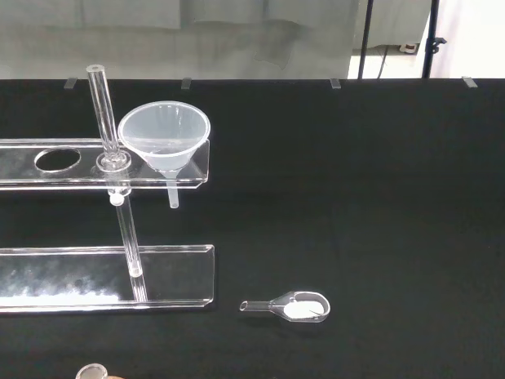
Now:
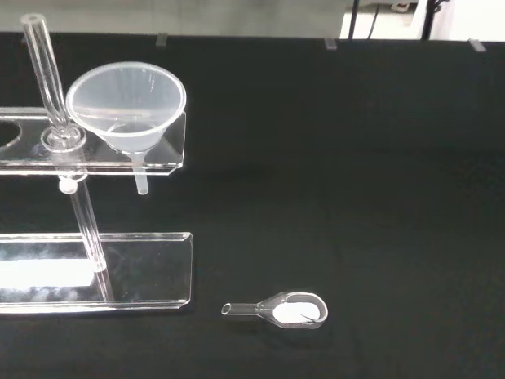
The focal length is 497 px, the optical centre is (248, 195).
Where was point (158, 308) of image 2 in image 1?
[186, 306]
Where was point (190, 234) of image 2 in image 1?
[212, 246]
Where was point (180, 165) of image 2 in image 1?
[206, 180]
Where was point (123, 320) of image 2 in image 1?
[157, 316]
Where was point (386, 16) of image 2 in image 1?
[394, 57]
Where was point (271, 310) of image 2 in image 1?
[282, 307]
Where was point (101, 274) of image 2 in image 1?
[138, 278]
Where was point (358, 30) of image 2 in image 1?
[367, 70]
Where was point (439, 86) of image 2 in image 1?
[433, 119]
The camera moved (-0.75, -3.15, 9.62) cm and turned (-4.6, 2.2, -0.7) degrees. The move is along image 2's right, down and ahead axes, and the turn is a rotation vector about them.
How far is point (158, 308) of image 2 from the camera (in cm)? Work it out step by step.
Same point in image 1: (186, 306)
Lens distortion: small
Without the rotation = (186, 306) rotated by (4.6, -2.2, 0.7) degrees = (166, 264)
Shift in y = 264 - 308 = -44 px
Pixels from centre = 264 - 195 = 69 px
Depth = (focal length · move down - pixels from centre · move ahead) / shift = (497 · (-3.15) - 69 · 9.62) / (-44) = (-1565.55 - 663.78) / (-44) = -2229.33 / (-44) = 50.7 cm
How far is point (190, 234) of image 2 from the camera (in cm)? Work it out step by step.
Same point in image 1: (212, 246)
Lens distortion: small
Without the rotation = (212, 246) rotated by (4.6, -2.2, 0.7) degrees = (193, 205)
Shift in y = 205 - 234 = -29 px
Pixels from centre = 205 - 195 = 10 px
Depth = (focal length · move down - pixels from centre · move ahead) / shift = (497 · (-3.15) - 10 · 9.62) / (-29) = (-1565.55 - 96.2) / (-29) = -1661.75 / (-29) = 57.3 cm
